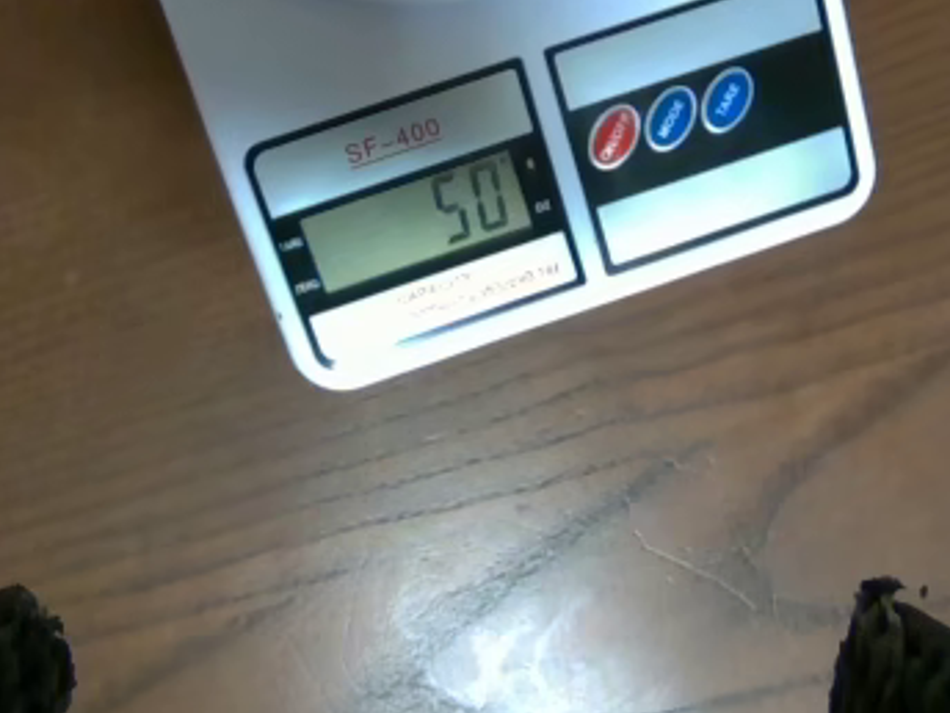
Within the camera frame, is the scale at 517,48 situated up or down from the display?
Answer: Up.
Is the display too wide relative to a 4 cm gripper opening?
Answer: Nope.
